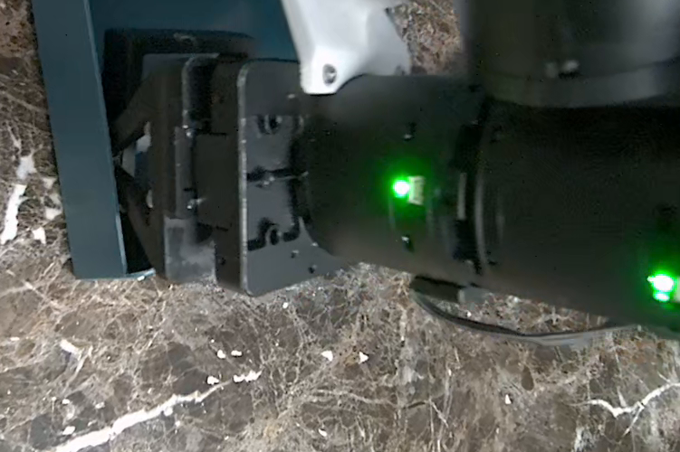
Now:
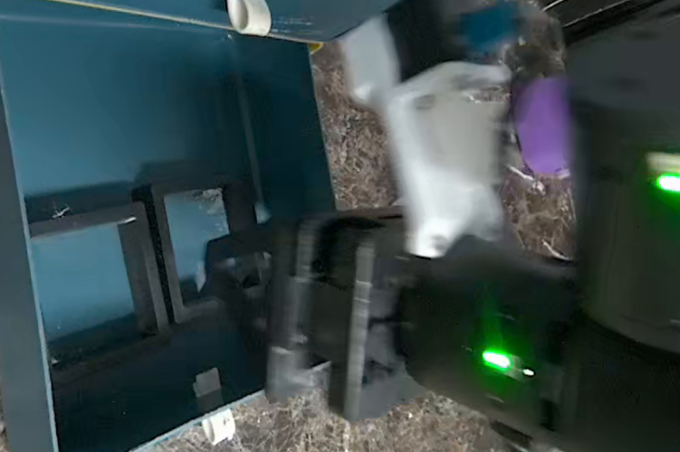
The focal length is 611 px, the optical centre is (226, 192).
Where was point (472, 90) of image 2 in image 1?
moved
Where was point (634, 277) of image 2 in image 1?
moved
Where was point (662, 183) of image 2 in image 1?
moved
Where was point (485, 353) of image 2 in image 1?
moved
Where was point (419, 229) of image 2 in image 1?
moved
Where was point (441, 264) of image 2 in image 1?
moved
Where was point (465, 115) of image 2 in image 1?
moved
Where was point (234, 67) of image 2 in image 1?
out of view
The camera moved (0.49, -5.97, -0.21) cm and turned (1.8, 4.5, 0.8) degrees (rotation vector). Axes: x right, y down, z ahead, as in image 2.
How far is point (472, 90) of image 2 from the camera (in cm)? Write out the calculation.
Same point in image 1: it moved, so can't triangulate
Depth ≈ 22.2 cm
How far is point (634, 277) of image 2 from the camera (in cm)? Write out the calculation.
Same point in image 1: it moved, so can't triangulate
Depth ≈ 13.9 cm
